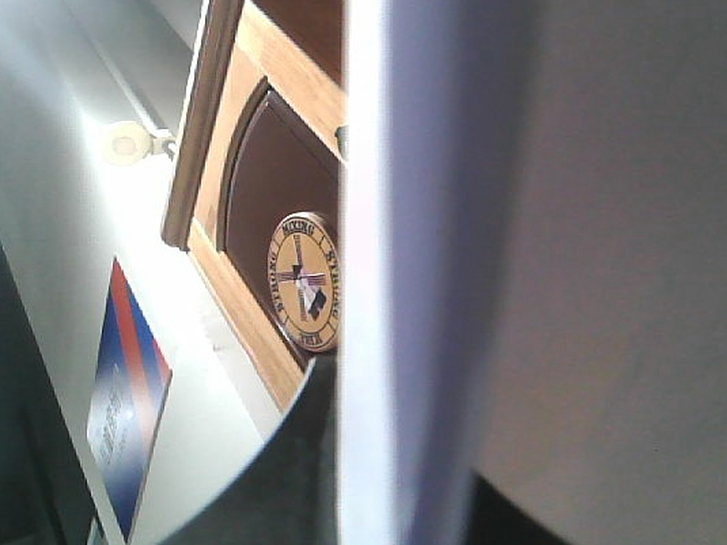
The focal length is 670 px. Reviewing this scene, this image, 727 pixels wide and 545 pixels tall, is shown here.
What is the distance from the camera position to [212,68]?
942 millimetres

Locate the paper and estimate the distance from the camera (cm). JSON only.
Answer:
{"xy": [594, 203], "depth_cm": 35.3}

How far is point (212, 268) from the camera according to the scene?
3.635 ft

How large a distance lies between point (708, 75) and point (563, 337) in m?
0.152

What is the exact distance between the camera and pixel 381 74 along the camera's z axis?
0.079 meters

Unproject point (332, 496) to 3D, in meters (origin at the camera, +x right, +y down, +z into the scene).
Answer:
(-0.003, 0.024, 0.075)

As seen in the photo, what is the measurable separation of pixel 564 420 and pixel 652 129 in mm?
170

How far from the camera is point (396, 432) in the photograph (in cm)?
6.9

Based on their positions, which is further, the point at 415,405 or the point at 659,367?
the point at 659,367

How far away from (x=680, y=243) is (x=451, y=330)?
0.251 metres

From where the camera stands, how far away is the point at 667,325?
1.222 ft

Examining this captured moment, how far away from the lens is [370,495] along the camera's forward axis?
0.068 metres

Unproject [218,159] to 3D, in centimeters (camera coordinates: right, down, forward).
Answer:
(-22.0, -17.1, 101.4)

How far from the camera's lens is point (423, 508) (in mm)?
69

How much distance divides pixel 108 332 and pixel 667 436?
1.565m

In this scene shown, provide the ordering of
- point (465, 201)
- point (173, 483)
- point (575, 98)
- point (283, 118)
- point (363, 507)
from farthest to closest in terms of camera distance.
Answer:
point (173, 483)
point (283, 118)
point (575, 98)
point (465, 201)
point (363, 507)

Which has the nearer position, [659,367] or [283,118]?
[659,367]

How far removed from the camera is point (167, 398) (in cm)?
143.9
